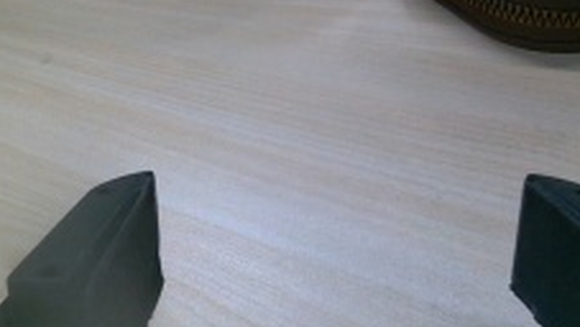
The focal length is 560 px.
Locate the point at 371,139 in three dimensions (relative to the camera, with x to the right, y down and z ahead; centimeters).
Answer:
(2.5, -0.7, 16.9)

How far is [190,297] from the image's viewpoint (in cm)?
15.8

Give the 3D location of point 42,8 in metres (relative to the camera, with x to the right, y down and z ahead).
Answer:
(-0.118, -0.074, 0.264)

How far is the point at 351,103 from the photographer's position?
0.588 ft

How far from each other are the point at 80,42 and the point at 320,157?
0.132m

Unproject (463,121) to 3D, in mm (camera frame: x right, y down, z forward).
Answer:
(51, -12, 163)

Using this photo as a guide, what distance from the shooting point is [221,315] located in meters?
0.152

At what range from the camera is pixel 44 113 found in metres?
0.221

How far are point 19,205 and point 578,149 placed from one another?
18.1cm

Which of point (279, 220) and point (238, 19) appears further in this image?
point (238, 19)

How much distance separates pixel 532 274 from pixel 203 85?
140 mm

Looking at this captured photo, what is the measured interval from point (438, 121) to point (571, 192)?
79mm

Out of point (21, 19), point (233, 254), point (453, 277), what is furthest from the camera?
point (21, 19)

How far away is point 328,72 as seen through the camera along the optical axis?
18.9 cm

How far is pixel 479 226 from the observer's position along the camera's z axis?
14.5cm

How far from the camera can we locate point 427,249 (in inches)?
5.72

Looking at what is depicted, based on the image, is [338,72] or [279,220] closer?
[279,220]

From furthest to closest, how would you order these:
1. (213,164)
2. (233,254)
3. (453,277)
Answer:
(213,164), (233,254), (453,277)

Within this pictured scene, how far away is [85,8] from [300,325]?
0.604 ft

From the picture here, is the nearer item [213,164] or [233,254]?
[233,254]

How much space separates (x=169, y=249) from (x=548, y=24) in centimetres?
12.8

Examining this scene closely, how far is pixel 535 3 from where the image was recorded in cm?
15.5

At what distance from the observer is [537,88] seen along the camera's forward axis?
0.532 feet
